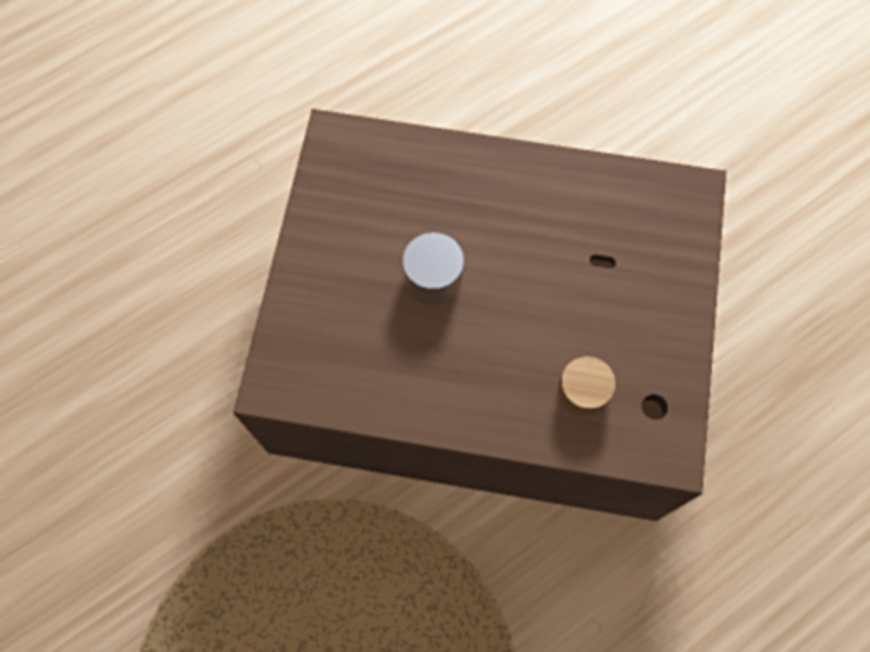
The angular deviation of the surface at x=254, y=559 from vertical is 64 degrees.
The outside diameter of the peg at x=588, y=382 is 1.8 centimetres.
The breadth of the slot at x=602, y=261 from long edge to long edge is 0.5 centimetres.
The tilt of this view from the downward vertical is 20 degrees.
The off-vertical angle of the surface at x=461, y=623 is 65 degrees.
